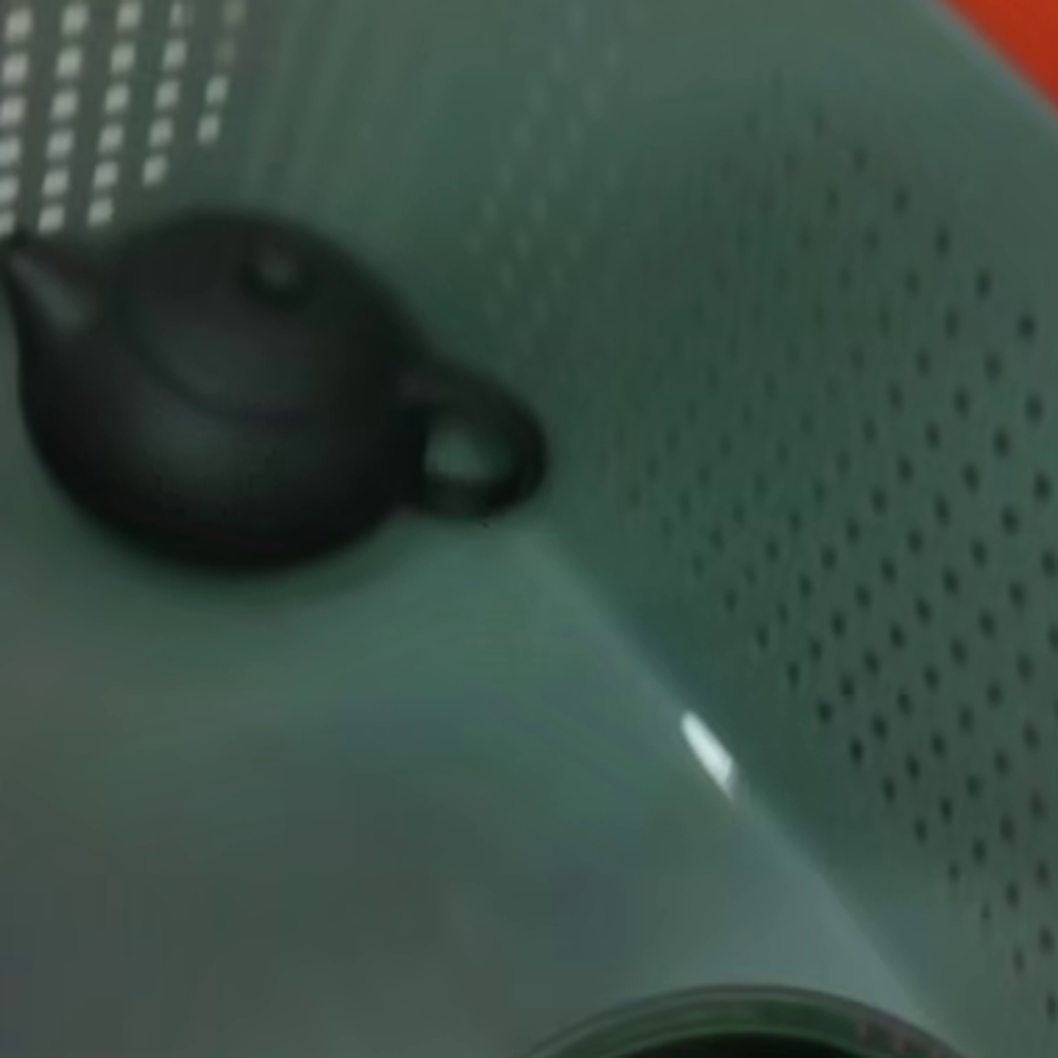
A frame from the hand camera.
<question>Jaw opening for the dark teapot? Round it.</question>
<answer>8 cm</answer>
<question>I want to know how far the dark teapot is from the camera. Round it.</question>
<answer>32 cm</answer>
